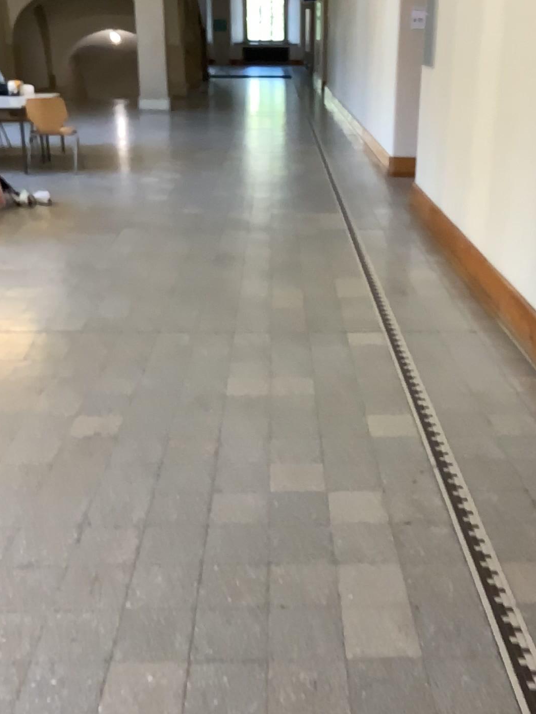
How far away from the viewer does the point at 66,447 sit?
10.5 feet

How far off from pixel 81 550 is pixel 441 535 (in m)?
1.13

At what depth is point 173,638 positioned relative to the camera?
7.31 ft

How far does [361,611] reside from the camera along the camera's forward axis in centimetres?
231

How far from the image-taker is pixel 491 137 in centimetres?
467

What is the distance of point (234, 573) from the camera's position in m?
2.48

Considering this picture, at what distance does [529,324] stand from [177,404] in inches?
70.7

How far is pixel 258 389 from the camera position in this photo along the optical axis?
3676 millimetres

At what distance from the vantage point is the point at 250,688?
2.07 m

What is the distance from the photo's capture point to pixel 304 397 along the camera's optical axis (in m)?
3.60

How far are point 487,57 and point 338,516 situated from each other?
322 centimetres

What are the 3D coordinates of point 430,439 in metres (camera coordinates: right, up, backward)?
(0.64, -0.33, -3.25)

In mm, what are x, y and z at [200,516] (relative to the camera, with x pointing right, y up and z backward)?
(-222, -526, -2769)

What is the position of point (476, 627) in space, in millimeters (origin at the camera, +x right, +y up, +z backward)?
(563, -729, -2249)

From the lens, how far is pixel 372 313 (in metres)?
4.58

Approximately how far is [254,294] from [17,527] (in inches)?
97.8
